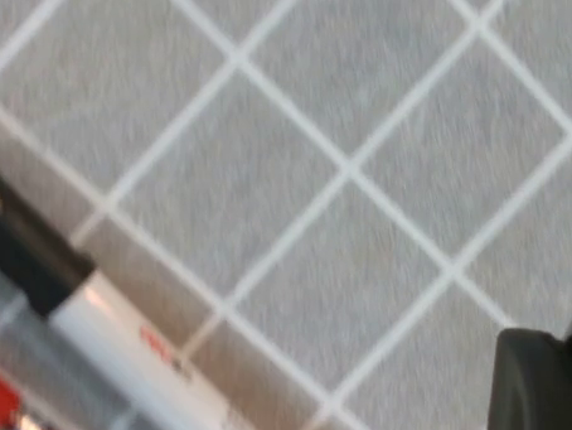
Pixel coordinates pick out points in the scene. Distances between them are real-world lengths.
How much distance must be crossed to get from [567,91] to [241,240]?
0.306ft

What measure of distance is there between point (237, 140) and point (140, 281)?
4.3 cm

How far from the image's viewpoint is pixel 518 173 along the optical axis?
0.201 metres

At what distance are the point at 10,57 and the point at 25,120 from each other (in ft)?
0.048

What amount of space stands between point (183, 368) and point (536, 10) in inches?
4.99

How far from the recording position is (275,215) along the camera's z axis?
19.4 cm

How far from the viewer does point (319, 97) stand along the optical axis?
0.191 m

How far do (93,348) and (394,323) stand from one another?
0.254 feet

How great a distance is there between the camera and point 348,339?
0.202m

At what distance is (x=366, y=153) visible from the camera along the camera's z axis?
19.5 centimetres

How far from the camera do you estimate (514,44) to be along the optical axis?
0.640 feet

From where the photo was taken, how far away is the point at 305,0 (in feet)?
0.614

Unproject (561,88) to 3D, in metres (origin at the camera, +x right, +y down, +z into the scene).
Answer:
(0.071, -0.033, 0.198)

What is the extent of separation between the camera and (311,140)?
0.631 feet

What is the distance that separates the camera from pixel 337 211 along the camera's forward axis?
0.643ft

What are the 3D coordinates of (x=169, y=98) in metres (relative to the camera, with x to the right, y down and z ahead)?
(-0.028, -0.028, 0.187)

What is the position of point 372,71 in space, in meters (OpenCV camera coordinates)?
(0.022, -0.036, 0.192)

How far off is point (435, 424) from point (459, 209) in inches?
2.35
